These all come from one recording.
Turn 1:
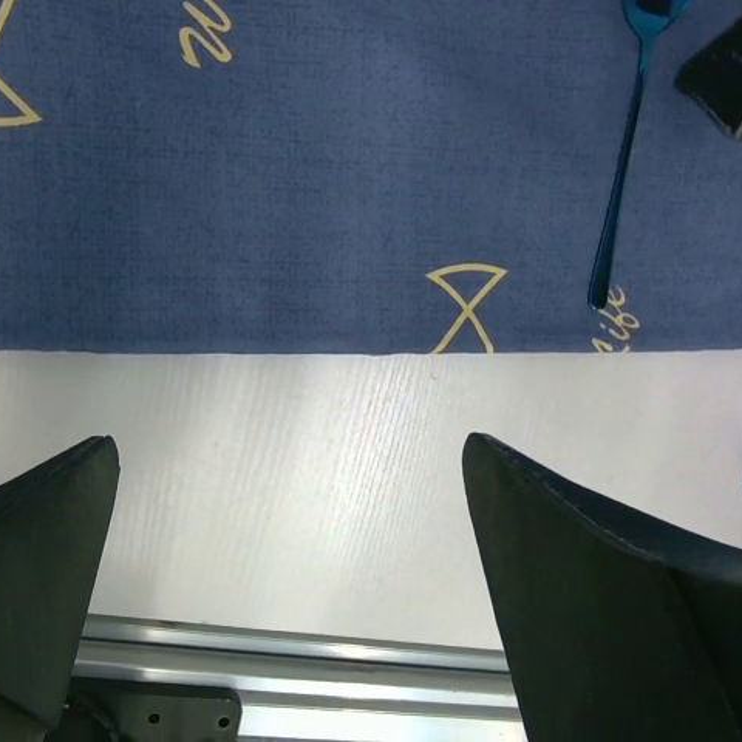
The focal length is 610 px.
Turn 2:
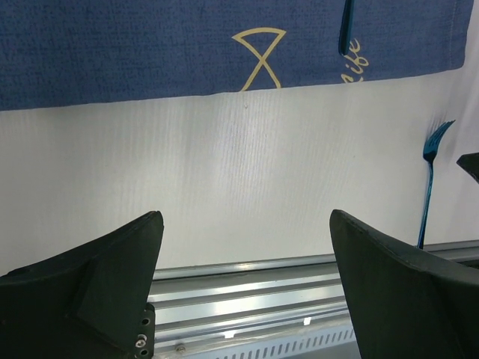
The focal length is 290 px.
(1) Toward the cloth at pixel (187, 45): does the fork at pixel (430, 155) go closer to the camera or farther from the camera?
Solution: closer
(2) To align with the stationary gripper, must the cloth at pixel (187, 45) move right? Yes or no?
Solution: Yes.
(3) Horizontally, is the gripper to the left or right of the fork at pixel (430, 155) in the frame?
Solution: left
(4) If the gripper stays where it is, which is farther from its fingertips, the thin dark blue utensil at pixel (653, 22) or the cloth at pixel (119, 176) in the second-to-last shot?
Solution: thin dark blue utensil
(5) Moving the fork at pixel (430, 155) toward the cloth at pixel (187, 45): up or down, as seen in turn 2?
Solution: up
